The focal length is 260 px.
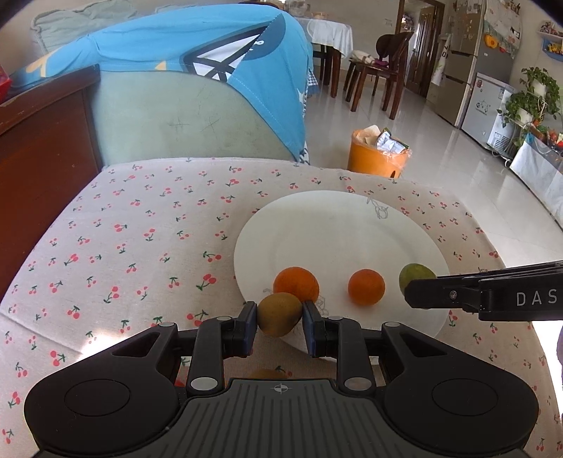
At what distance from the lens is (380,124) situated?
1.726 metres

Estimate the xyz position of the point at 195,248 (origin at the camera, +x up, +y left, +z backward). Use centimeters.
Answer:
(-0.4, 8.4, -24.3)

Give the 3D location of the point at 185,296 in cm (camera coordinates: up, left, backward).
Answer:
(-4.3, 7.9, -20.2)

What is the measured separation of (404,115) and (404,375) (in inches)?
106.32

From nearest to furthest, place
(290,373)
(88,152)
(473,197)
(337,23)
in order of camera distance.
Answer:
(290,373) → (88,152) → (473,197) → (337,23)

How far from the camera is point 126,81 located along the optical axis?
26.9cm

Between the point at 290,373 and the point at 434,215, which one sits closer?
the point at 290,373

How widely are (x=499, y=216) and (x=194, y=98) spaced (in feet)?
4.845

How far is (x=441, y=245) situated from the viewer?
276 mm

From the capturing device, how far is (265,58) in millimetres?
260

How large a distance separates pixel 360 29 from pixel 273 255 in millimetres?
4691

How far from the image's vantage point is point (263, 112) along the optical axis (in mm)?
306

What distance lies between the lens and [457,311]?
20.9 centimetres

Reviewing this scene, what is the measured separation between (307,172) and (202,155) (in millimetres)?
153

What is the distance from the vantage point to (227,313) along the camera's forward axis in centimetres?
19.7

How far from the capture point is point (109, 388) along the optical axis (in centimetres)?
5.0

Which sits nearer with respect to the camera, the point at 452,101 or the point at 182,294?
the point at 182,294

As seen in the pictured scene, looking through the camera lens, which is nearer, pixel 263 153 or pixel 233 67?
pixel 233 67

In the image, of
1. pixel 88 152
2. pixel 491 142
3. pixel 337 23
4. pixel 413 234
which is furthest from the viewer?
pixel 491 142

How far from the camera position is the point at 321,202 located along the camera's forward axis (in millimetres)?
295

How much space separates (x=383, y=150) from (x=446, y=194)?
36.8 cm

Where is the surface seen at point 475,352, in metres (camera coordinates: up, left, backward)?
(-0.098, -0.175, -0.176)
